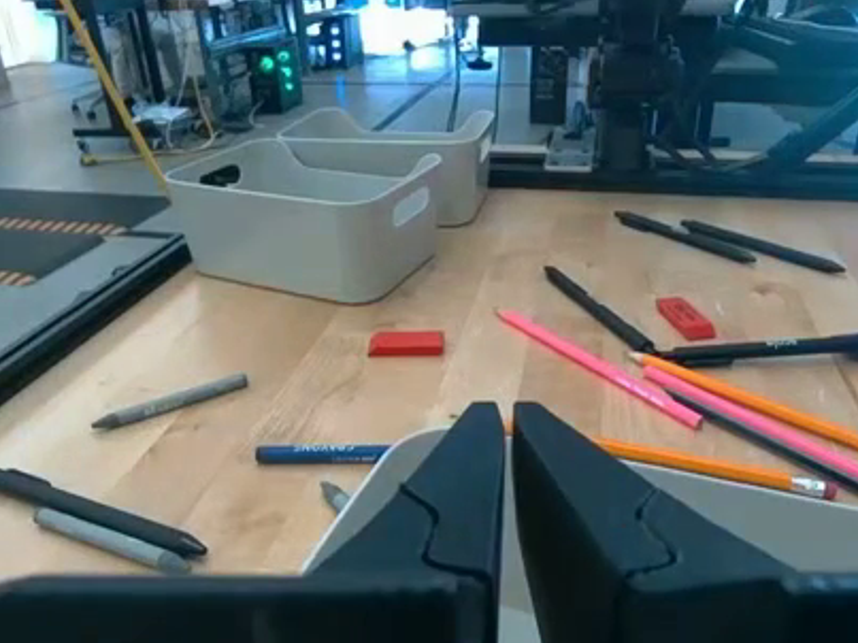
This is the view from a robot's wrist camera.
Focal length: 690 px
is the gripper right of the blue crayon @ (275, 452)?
Yes
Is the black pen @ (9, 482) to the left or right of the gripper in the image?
left
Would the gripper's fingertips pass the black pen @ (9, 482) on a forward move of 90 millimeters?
No
